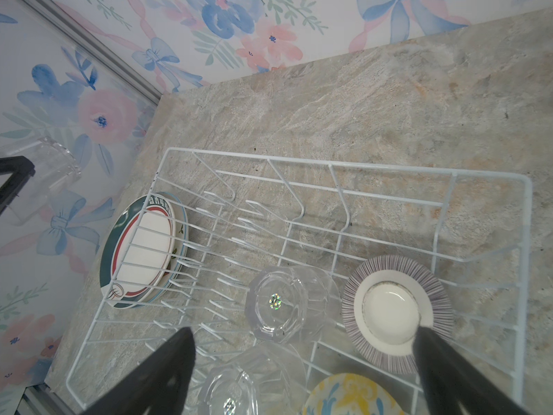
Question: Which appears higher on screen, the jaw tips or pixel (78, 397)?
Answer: The jaw tips.

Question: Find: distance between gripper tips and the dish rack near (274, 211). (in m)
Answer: 0.309 meters.

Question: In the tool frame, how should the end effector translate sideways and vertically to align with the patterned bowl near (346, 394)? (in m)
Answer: 0.044 meters to the right and 0.171 meters down.

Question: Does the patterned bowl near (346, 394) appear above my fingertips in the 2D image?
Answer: No.

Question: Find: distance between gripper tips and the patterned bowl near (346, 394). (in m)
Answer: 0.188 meters.

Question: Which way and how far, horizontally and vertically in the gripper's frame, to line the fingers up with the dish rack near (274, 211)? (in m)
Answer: 0.046 meters to the left and 0.096 meters down.

